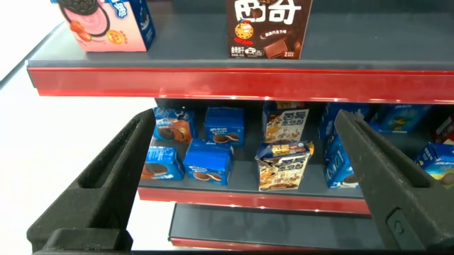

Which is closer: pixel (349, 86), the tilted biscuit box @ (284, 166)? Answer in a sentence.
Between pixel (349, 86) and the tilted biscuit box @ (284, 166), the one that comes first in depth is pixel (349, 86).
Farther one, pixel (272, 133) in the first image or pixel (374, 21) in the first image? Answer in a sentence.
Measured from the camera, the farther of pixel (272, 133) in the first image and pixel (374, 21) in the first image is pixel (272, 133) in the first image.
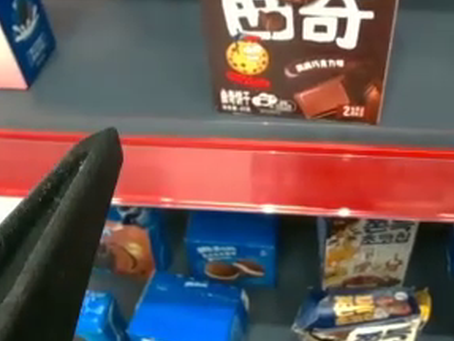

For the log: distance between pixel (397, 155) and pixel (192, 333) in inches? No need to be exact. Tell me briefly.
Going straight from pixel (397, 155) to pixel (192, 333) covers 13 in.
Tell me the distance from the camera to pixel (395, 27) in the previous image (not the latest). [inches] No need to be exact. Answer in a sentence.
From where the picture was taken, pixel (395, 27) in the previous image (not the latest) is about 12 in away.
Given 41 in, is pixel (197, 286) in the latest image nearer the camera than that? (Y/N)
Y.
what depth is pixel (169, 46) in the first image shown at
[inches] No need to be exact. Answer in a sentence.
Pixel (169, 46) in the first image shown lies at roughly 11 in from the camera.
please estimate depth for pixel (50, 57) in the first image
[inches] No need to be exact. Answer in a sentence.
From the lens, pixel (50, 57) in the first image is about 11 in away.
